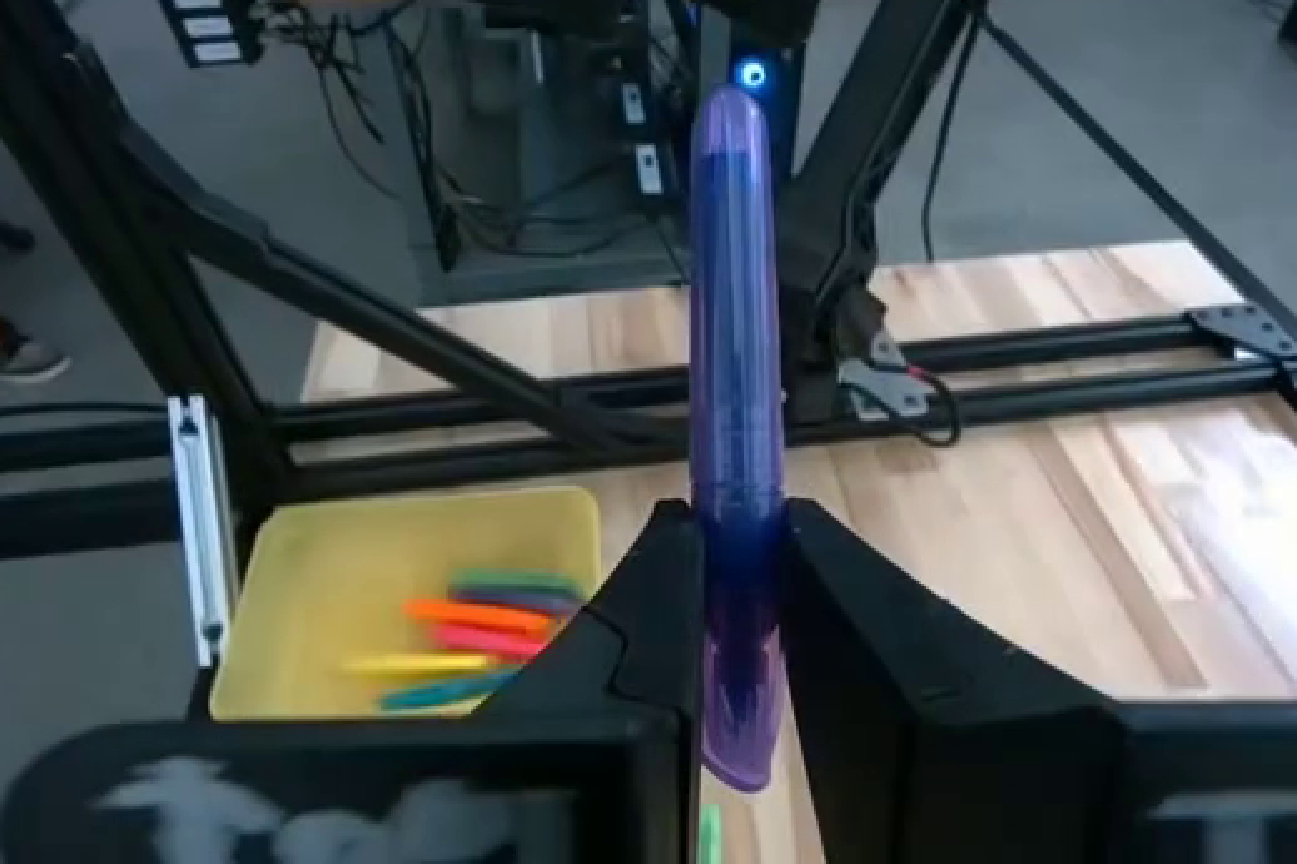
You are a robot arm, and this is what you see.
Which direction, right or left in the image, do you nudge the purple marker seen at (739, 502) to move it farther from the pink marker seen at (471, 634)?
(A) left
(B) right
(B)
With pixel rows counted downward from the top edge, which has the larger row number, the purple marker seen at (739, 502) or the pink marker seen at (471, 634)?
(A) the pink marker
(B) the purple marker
(A)
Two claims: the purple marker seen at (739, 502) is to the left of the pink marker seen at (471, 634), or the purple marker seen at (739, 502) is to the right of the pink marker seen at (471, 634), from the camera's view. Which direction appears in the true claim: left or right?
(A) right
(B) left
(A)
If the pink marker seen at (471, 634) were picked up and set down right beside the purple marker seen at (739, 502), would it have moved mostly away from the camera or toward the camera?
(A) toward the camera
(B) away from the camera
(A)
